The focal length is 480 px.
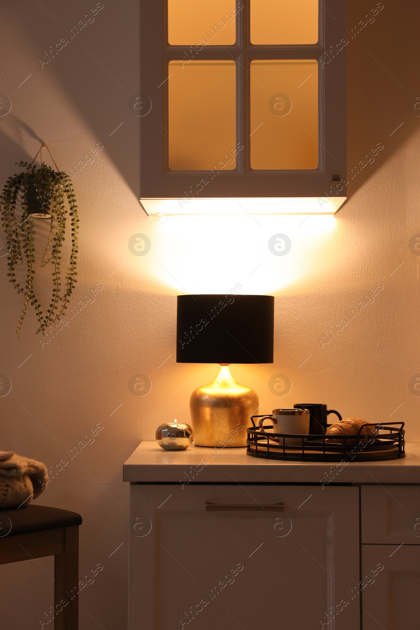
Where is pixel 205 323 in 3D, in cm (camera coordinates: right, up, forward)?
(-2, -3, 154)

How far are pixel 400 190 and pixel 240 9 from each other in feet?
2.81

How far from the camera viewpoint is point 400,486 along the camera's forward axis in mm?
1287

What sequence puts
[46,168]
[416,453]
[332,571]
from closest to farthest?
[332,571] → [416,453] → [46,168]

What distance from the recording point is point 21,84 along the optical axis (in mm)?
1877

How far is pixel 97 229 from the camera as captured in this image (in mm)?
1846

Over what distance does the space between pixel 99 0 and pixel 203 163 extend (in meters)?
0.92

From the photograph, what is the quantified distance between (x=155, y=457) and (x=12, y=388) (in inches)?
28.7

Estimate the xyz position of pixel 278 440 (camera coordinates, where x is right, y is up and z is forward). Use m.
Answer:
(0.21, -0.38, 1.47)

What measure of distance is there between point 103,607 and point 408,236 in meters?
1.76

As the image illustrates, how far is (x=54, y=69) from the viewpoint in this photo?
6.15 ft

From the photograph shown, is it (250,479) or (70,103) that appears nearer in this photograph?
(250,479)

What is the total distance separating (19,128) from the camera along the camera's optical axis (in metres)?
1.86

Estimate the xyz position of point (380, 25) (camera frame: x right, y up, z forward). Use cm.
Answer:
(65, 111, 186)

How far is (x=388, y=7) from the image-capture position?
1.86 metres

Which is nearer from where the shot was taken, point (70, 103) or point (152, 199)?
point (152, 199)

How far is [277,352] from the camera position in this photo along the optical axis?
182 centimetres

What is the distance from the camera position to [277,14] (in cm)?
154

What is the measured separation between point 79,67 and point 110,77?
0.12 m

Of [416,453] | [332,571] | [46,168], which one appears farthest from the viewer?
[46,168]

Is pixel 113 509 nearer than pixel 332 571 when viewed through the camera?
No

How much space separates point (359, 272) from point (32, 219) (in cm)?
125

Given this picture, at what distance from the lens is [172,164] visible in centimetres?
154
